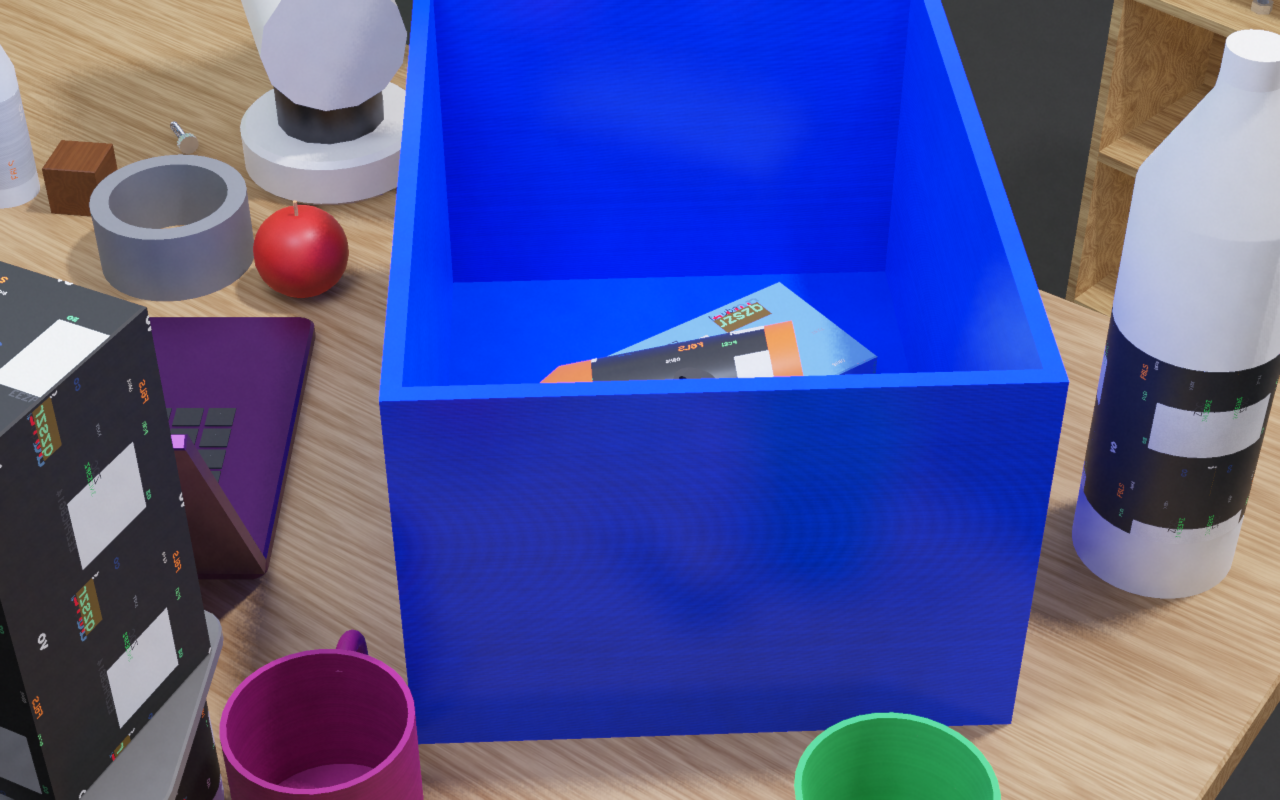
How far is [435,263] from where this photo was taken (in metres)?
1.140

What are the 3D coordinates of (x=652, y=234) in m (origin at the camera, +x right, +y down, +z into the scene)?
(0.008, -0.106, 1.299)

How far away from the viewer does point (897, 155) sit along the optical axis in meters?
1.264

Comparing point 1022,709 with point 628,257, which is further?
point 628,257

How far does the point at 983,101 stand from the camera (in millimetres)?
3183

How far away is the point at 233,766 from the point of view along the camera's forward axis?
2.941ft

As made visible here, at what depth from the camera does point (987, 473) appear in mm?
918

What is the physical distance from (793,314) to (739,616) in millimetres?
303

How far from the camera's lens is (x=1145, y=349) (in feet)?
3.308

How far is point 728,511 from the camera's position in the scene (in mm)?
925

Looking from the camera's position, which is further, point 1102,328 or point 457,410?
point 1102,328

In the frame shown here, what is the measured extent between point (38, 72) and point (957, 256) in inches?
30.99

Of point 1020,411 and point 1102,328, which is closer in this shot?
point 1020,411

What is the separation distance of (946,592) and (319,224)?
511 mm

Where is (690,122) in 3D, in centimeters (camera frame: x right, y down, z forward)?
(3.1, -17.0, 124.8)

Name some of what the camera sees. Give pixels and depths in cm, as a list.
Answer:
- block (76, 175): 136.0 cm
- bolt (184, 139): 143.4 cm

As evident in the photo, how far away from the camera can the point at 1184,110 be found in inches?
92.51

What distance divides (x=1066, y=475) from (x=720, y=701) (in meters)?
0.287
